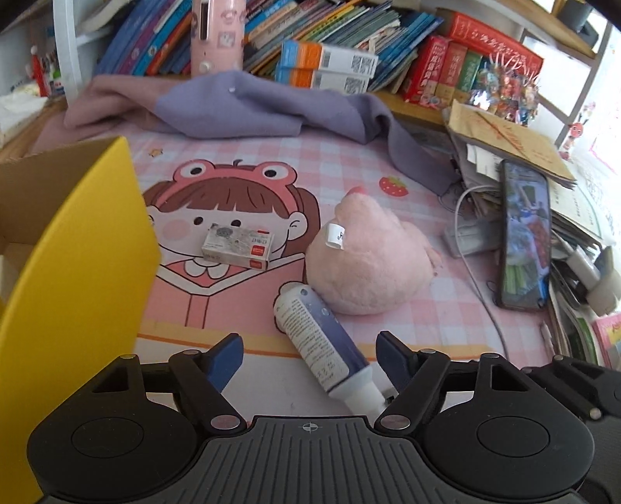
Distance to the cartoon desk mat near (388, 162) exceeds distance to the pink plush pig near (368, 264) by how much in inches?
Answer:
7.5 in
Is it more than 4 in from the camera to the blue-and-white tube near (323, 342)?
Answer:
Yes
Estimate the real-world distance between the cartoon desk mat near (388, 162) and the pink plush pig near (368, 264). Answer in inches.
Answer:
9.7 in
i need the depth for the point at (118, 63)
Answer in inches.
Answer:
14.2 in
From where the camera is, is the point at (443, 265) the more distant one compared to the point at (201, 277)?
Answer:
Yes
